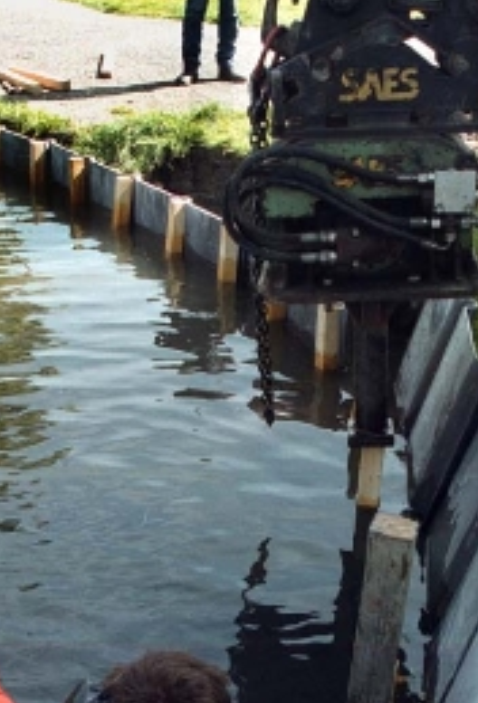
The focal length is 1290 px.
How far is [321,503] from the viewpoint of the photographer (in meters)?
6.48

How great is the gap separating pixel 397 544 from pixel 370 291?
0.93 m

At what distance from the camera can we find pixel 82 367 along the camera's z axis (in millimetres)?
8240

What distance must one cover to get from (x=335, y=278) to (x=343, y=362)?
3.78m

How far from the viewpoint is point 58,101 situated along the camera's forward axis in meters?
14.3

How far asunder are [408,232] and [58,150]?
27.5ft

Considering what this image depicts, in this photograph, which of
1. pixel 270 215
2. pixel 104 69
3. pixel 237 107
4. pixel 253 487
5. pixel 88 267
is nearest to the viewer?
pixel 270 215

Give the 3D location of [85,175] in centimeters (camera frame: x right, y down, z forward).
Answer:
(-141, -160, 1197)

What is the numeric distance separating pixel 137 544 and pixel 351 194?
228cm

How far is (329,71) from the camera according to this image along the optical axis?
440 cm

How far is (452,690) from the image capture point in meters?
3.99

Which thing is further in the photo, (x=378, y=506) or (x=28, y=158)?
(x=28, y=158)

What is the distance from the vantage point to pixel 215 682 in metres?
2.77

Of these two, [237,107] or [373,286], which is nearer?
[373,286]

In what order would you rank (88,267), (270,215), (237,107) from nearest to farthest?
(270,215)
(88,267)
(237,107)

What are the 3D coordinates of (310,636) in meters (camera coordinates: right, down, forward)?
(0.31, 1.20, 5.36)

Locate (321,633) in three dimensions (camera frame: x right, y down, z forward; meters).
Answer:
(0.35, 1.20, 5.39)

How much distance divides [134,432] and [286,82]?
3.25 metres

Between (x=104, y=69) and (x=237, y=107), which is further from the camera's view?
(x=104, y=69)

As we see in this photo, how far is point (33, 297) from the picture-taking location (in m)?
9.66

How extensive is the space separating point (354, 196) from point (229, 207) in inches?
17.4

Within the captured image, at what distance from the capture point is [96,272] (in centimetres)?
1032

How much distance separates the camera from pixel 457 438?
5834 mm
